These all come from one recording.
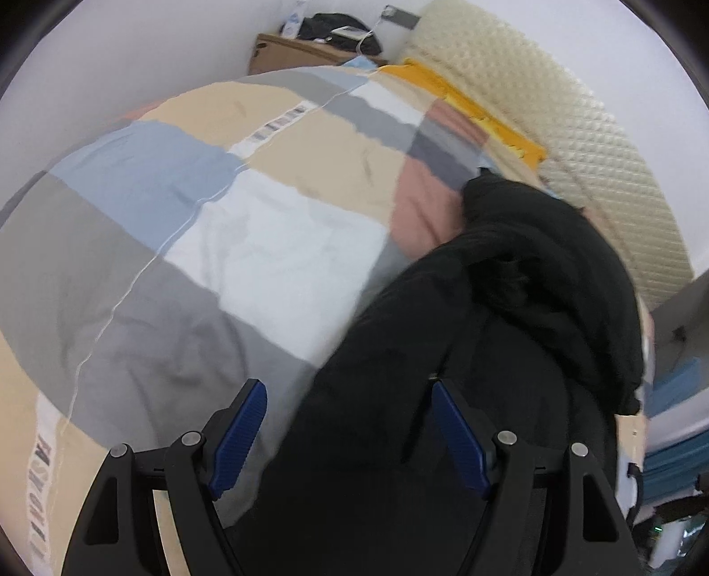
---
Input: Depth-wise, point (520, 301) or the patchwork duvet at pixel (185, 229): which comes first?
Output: patchwork duvet at pixel (185, 229)
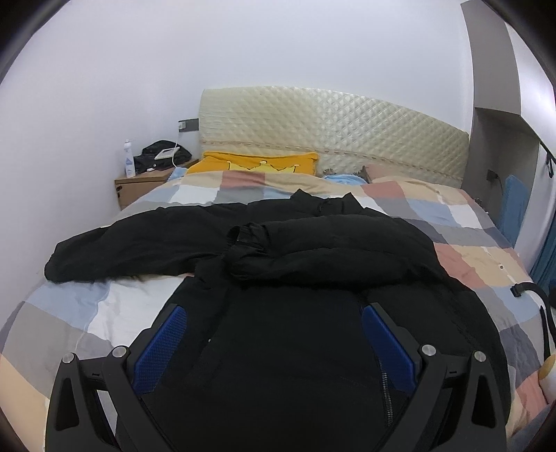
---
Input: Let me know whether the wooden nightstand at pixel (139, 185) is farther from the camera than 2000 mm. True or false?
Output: False
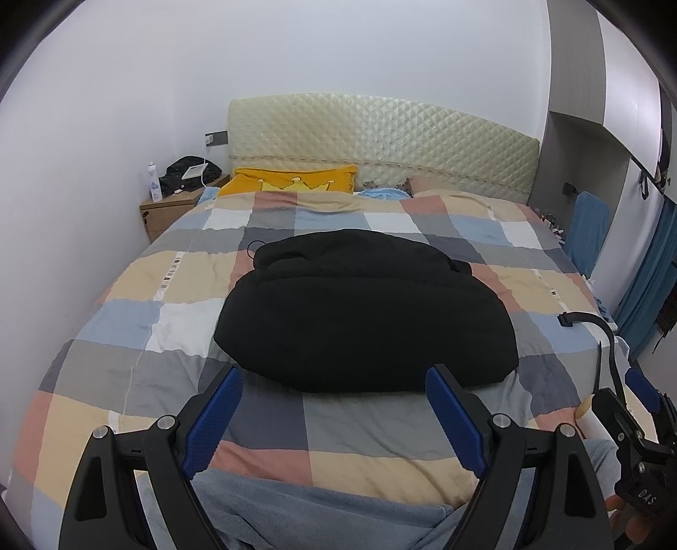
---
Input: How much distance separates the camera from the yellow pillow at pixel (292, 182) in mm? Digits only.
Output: 1087
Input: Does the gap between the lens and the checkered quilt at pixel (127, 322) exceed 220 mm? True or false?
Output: True
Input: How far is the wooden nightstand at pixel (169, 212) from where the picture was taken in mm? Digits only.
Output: 1114
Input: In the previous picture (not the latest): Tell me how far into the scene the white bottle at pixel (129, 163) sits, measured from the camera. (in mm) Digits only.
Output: 966
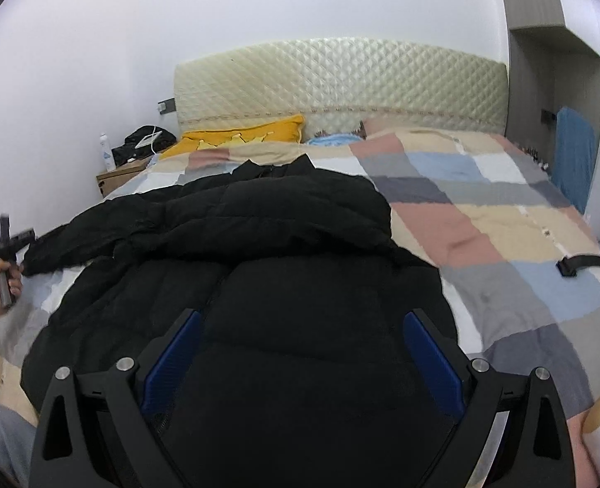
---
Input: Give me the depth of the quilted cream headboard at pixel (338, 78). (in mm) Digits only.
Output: 984
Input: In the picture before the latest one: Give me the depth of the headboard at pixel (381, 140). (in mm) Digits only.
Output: 1141
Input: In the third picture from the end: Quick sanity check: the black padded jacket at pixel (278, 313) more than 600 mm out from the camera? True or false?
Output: False
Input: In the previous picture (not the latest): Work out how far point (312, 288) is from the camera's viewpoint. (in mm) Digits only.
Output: 394
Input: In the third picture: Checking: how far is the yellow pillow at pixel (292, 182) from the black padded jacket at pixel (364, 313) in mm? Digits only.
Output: 920
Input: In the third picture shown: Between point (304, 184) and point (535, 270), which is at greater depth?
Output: point (304, 184)
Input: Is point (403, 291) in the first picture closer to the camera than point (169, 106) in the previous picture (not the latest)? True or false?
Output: True
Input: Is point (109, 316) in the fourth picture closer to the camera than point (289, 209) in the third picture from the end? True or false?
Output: True
